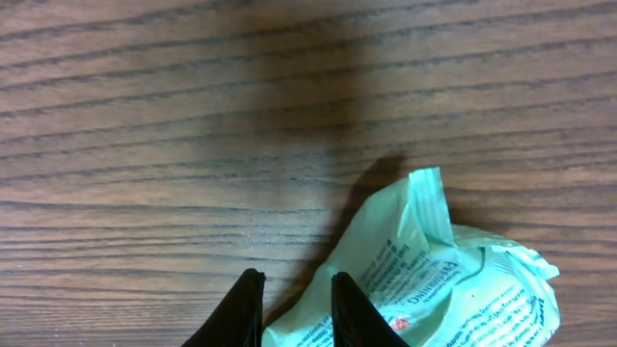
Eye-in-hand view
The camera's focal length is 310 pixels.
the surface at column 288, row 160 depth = 106 millimeters
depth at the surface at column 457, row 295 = 101 millimeters
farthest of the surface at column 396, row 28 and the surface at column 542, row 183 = the surface at column 542, row 183
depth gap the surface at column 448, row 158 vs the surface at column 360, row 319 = 41 millimeters
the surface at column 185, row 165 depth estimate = 107 millimeters
